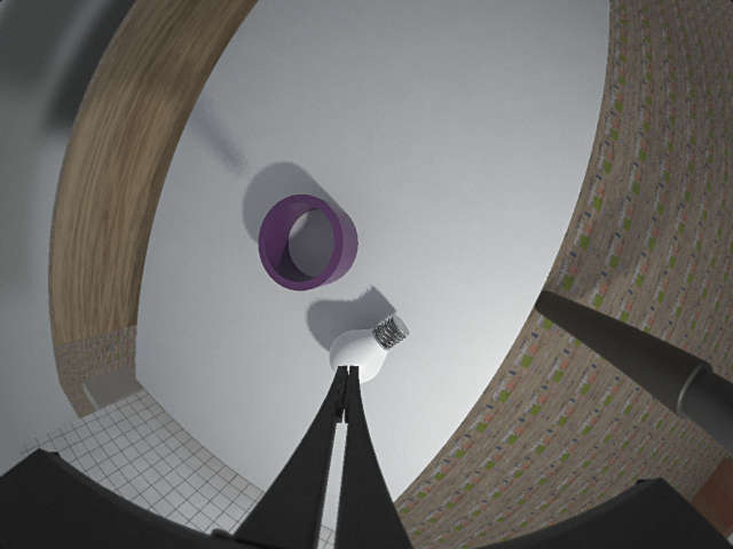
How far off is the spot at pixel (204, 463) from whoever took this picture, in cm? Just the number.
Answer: 42.3
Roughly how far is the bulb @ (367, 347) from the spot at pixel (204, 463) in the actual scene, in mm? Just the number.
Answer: 489
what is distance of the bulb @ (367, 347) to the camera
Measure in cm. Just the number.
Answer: 25.8
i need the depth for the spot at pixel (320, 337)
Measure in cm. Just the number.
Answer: 32.0
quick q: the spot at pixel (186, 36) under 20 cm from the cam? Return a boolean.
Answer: false
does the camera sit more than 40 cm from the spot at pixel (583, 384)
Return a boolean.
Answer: true
